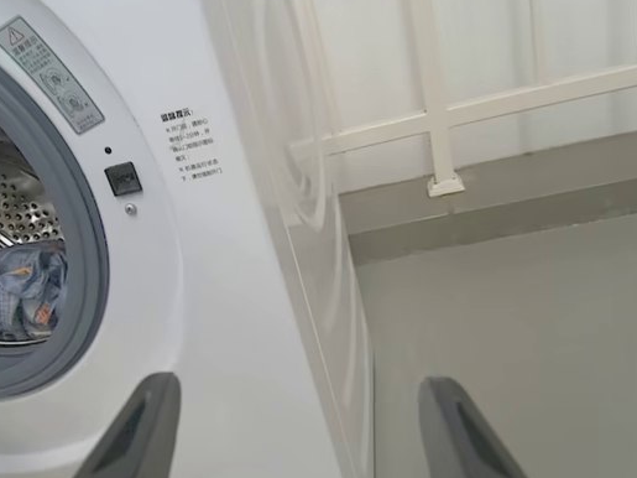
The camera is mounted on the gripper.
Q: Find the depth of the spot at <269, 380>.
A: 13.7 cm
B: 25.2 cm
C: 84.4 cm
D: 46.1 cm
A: D
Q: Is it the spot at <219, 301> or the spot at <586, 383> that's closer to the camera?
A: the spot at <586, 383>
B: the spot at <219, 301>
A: B
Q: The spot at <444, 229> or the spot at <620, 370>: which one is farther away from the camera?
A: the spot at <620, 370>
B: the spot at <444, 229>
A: B
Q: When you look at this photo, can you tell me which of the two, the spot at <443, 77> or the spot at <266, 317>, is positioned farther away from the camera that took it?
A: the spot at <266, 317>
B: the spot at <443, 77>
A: B
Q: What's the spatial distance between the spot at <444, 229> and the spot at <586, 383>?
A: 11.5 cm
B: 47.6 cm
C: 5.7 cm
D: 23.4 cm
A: B
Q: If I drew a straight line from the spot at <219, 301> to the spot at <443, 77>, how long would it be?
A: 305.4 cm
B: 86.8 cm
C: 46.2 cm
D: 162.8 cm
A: B
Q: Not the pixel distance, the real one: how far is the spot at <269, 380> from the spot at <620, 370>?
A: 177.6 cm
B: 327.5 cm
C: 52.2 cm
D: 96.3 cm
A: C
